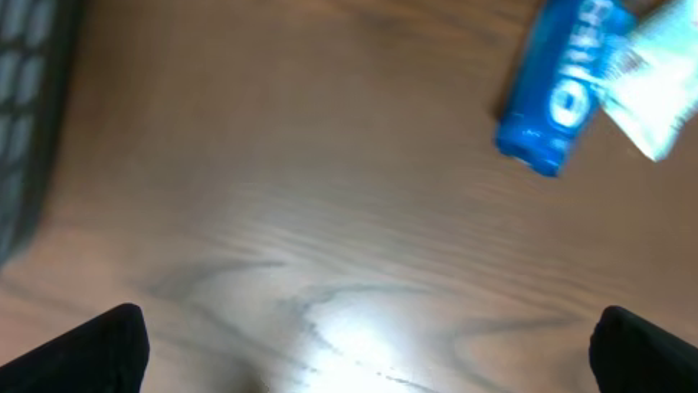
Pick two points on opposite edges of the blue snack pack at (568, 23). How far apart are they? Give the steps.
Actual size: about 5.4 cm
Endpoints: (542, 10), (615, 48)
Size in pixels = sqrt((615 - 542)^2 + (48 - 10)^2) = 82 px
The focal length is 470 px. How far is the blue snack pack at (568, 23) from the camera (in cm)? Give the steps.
Distance = focal length * actual size / size in pixels = 470 * 5.4 / 82 = 31.0 cm
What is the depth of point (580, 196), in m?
0.34
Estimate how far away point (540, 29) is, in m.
0.32
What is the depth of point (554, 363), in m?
0.35
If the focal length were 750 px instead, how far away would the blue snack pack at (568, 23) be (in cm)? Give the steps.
Distance = focal length * actual size / size in pixels = 750 * 5.4 / 82 = 49.4 cm
